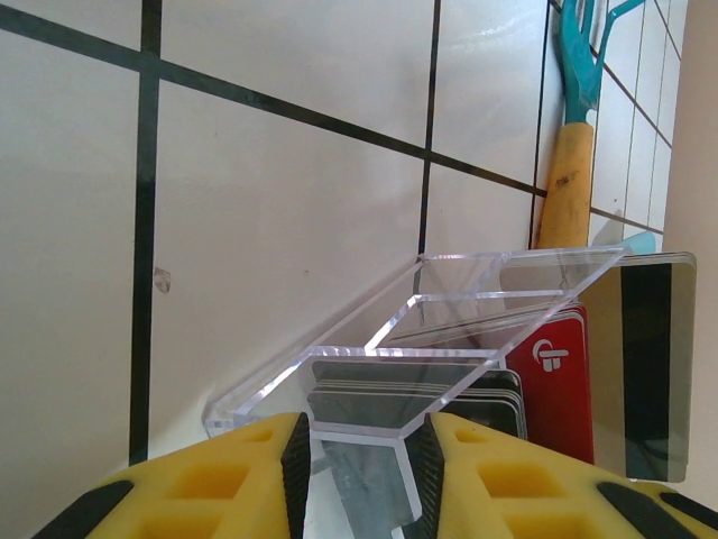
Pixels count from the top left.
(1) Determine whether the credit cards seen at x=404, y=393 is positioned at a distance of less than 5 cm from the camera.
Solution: No
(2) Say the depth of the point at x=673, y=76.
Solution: 48.6 cm
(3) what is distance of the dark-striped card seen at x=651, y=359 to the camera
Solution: 13.8 cm
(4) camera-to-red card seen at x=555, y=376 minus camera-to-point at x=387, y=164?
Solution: -2.8 cm
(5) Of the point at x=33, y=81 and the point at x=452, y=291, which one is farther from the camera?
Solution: The point at x=452, y=291
